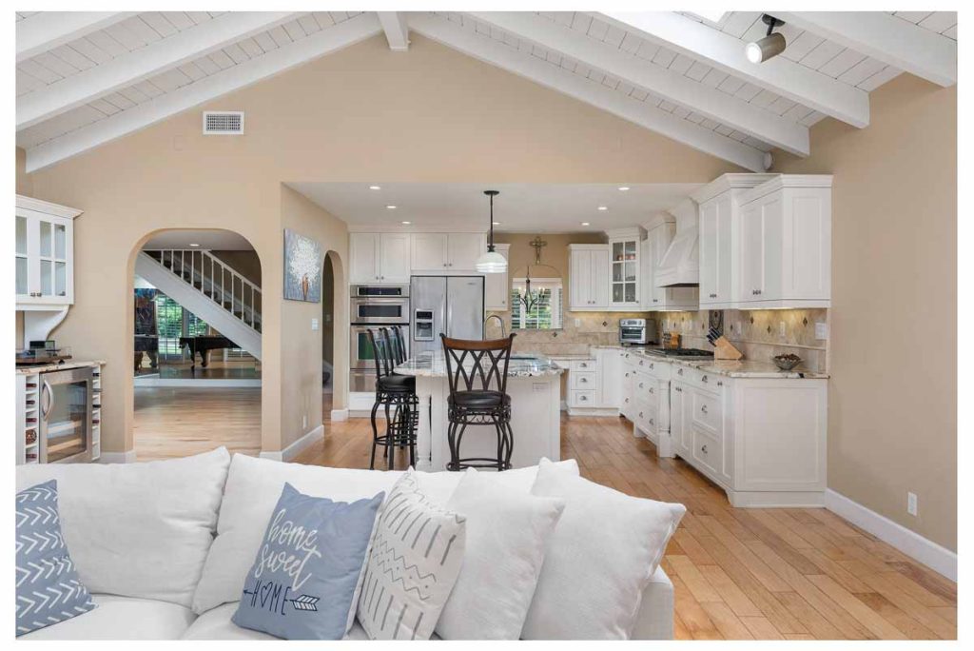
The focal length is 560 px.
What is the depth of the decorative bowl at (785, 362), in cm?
414.8
